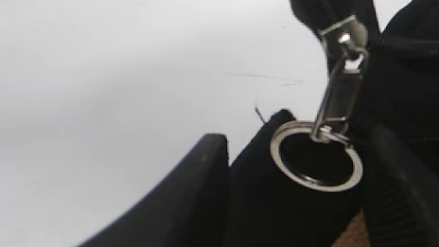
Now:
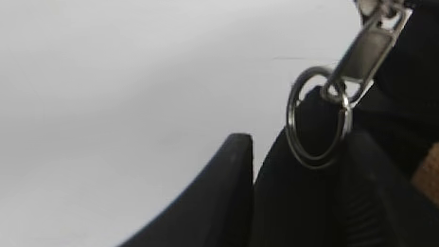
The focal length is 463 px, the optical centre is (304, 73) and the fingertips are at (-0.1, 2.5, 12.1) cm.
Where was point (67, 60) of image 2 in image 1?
[18, 58]
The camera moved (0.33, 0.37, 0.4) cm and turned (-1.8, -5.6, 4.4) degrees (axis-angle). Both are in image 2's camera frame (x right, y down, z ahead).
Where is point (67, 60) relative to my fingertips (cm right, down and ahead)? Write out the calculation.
Same point in image 1: (18, 58)
Lens distortion: small
Corrected for the turn = (18, 58) rotated by (1.8, 5.6, -4.4) degrees = (76, 64)
Parallax in x = 76 − 67 = 9 px, too small to triangulate
Depth ≈ 32.7 cm
Right of the camera ≈ -16.5 cm
Down from the camera ≈ -1.0 cm
From the fingertips = (right, down, depth) − fingertips = (-16.5, -1.0, 32.7) − (-0.1, 2.5, 12.1) = (-16.4, -3.5, 20.6) cm
Would closing now pinch that exact spot? no
